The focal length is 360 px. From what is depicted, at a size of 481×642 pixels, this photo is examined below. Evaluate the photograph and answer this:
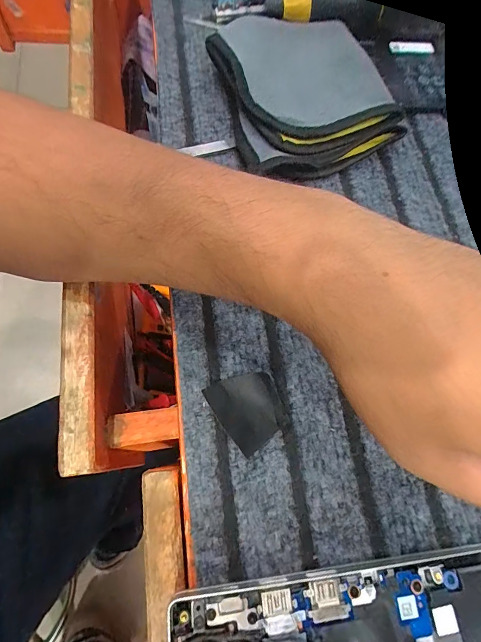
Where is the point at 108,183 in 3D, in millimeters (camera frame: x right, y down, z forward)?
(-54, -56, 146)

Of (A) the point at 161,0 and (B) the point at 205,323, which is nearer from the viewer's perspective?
(B) the point at 205,323

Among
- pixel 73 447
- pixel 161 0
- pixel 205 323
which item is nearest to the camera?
pixel 73 447

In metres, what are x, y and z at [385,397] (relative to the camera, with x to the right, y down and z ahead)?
(0.048, 0.025, 0.118)

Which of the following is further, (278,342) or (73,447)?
(278,342)

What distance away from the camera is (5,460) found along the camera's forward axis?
1.270ft

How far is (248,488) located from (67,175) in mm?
166

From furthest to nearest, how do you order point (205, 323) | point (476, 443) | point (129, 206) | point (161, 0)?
point (161, 0) → point (205, 323) → point (129, 206) → point (476, 443)

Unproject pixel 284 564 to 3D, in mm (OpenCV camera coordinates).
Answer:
(21, 115, 169)

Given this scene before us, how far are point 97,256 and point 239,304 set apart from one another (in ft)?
0.274

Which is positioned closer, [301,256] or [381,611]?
[301,256]

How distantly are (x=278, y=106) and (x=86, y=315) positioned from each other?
0.604 feet

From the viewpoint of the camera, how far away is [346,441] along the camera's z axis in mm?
192

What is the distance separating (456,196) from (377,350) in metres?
0.215

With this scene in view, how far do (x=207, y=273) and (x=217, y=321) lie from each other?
0.240 feet

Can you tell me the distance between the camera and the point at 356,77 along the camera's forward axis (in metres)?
0.266

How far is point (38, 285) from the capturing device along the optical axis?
0.880 meters

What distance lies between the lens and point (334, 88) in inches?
10.31

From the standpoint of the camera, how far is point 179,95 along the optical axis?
0.264m

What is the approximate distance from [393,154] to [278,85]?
0.325 ft

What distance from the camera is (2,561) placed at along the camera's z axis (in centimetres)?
34.1

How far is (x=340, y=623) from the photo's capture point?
152mm

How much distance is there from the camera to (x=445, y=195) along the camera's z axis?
0.263m
